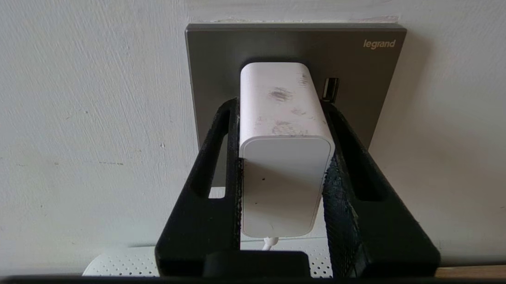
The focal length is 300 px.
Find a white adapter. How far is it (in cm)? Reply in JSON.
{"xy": [283, 136], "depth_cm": 9.3}
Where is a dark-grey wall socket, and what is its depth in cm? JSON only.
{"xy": [215, 58], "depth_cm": 12.1}
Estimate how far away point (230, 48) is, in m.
0.12
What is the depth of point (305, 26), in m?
0.12
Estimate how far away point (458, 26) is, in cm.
12.6
